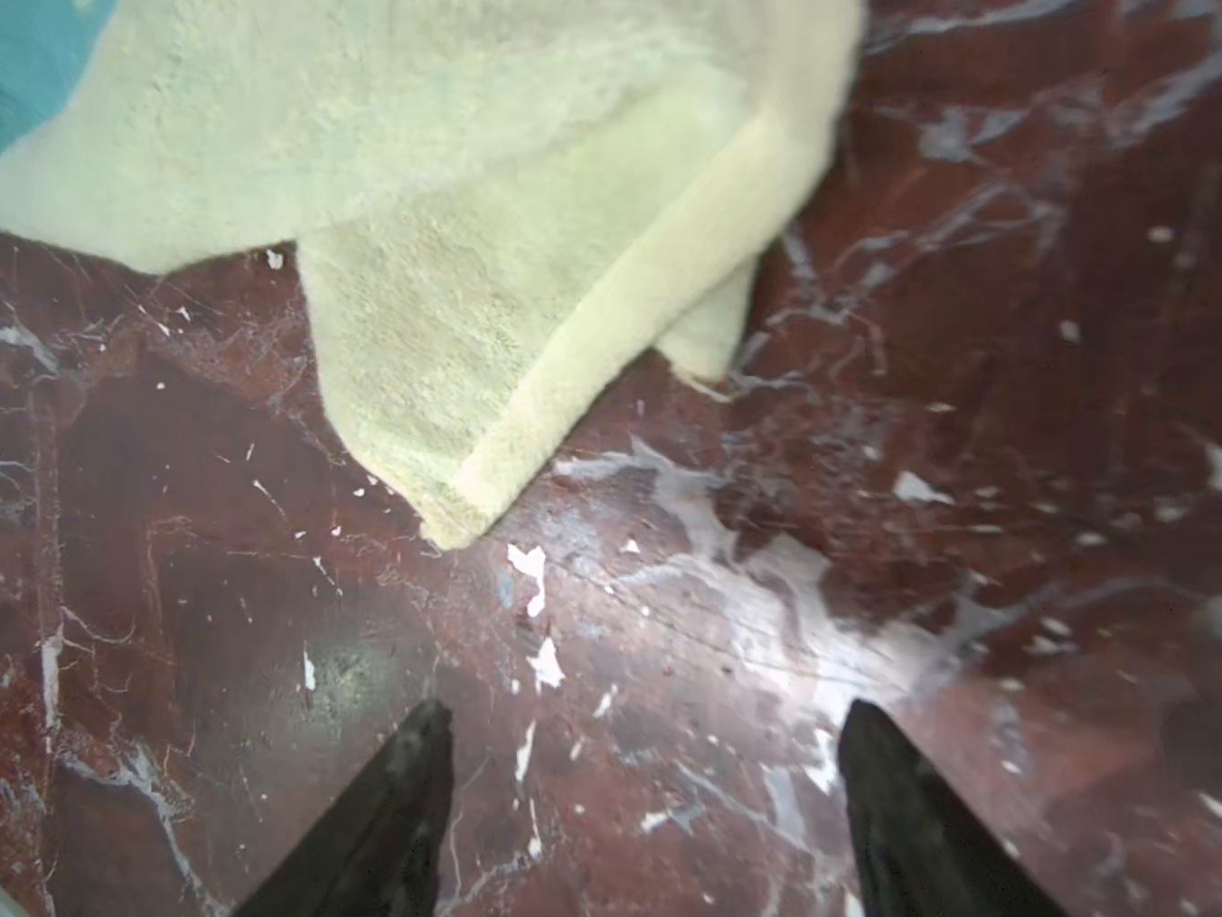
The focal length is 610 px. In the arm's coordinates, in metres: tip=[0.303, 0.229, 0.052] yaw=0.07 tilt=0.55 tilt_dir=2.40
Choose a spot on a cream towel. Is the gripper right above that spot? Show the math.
Cream towel: pixel (477, 88)
Where the gripper would land: (709, 611)
Gap right in the image ~ -0.022 m
Gap up in the image ~ 0.091 m
Image right, in the arm's axes = (cos(yaw), sin(yaw)) = (cos(0.07), sin(0.07)) = (0.998, 0.070)
Image up, in the arm's axes = (-sin(yaw), cos(yaw)) = (-0.070, 0.998)
Move = gap right * image right + gap up * image up = -0.022 * (0.998, 0.070) + 0.091 * (-0.070, 0.998) = (-0.028, 0.089) m
Target = tip + move = (0.303, 0.229) + (-0.028, 0.089) = (0.275, 0.318) m
Distance to move = sqrt((-0.028)**2 + 0.089**2) = 0.093 m
Lined up (within 0.02 m)? 0.093 >= 0.02, so no
